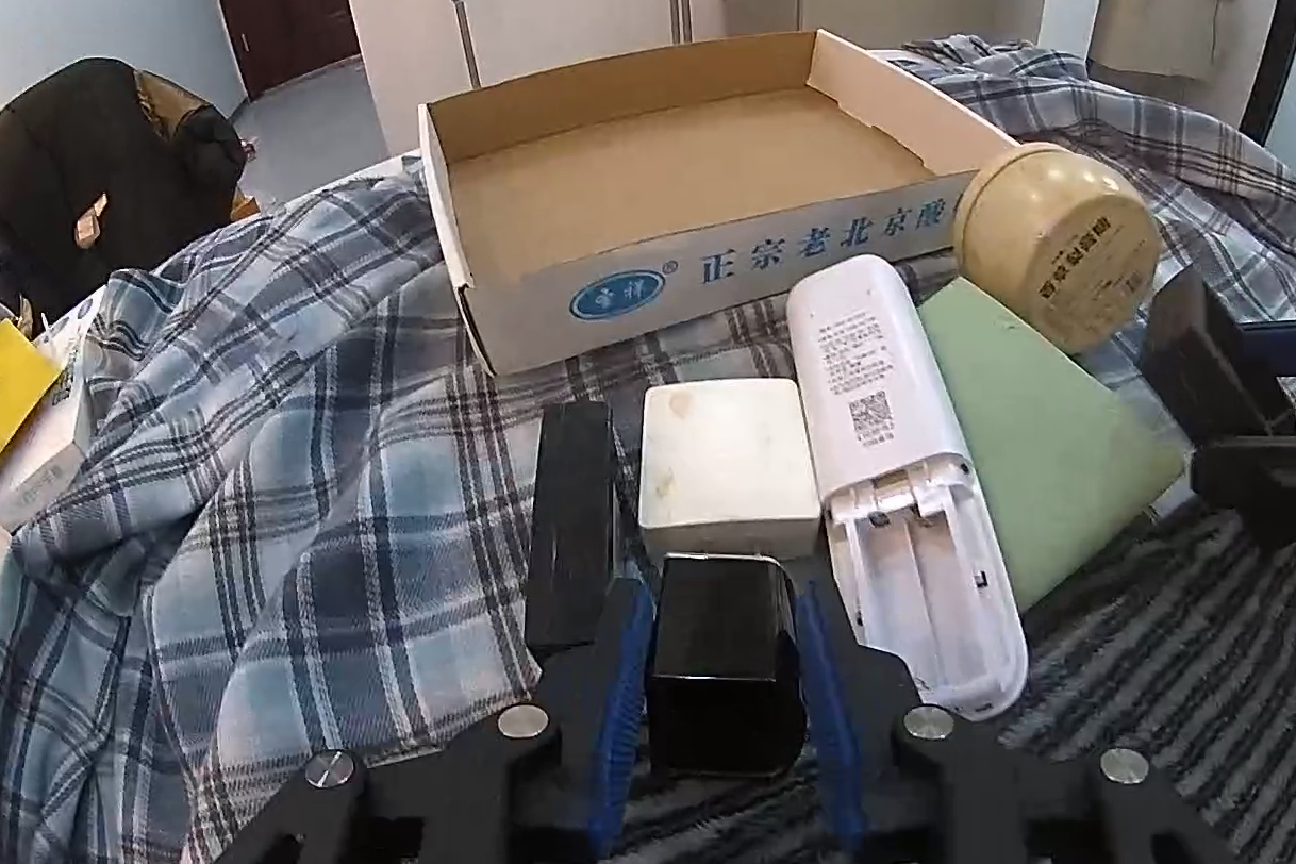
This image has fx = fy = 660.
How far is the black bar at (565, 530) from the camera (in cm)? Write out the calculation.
Real span ≈ 2.1 cm
Opposite edges: (531, 527), (623, 536)
Span in the image = √((623 - 531)² + (536 - 527)²) = 92 px
Depth = focal length · real span / span in the image = 660 · 2.1 / 92 = 15.1 cm
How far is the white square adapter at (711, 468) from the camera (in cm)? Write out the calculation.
Real span ≈ 4.4 cm
Opposite edges: (642, 468), (812, 469)
Span in the image = √((812 - 642)² + (469 - 468)²) = 170 px
Depth = focal length · real span / span in the image = 660 · 4.4 / 170 = 17.1 cm
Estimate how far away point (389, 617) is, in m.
0.160
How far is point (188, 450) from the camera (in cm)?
17.4
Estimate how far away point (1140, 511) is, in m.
0.136
